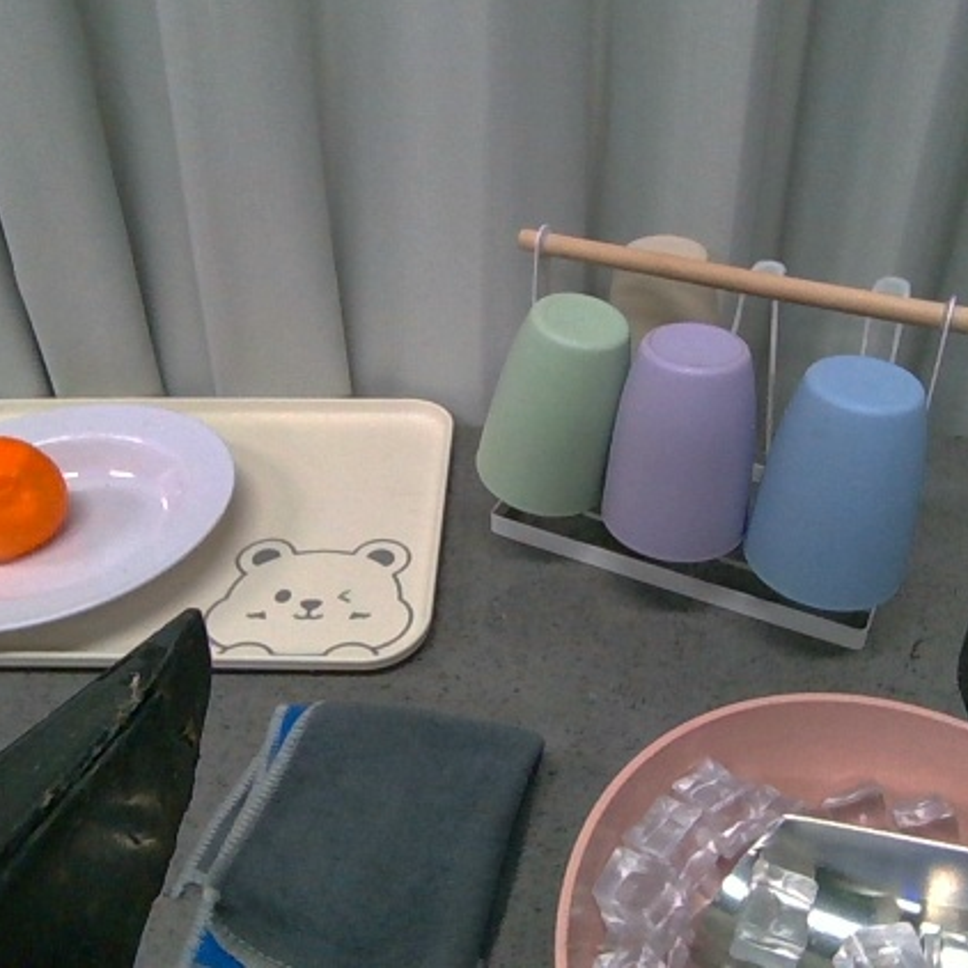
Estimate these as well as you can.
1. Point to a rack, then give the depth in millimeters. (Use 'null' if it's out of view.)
(748,278), 487 mm
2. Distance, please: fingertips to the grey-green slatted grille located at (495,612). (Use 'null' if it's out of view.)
null
